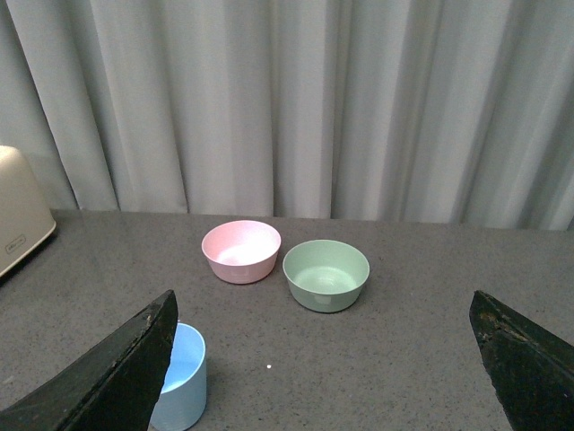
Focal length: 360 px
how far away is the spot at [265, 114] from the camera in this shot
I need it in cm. Roughly 61.3 cm.
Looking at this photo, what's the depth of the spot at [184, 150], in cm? The camera is 66.2 cm from the spot at [184, 150].
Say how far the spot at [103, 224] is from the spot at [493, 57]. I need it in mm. Just about 724 mm.
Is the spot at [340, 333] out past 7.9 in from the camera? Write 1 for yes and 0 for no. 1
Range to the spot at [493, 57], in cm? Roughly 53.3 cm from the viewpoint.
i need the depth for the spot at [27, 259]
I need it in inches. Somewhere near 22.9 in.
